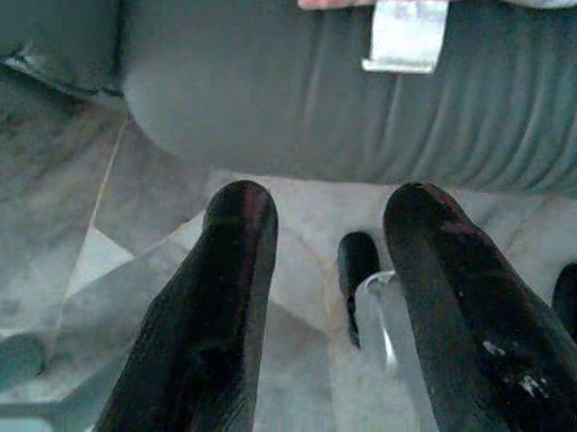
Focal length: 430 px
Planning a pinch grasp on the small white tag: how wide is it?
Something like 1.8 inches.
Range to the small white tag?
About 11.2 inches from the camera.
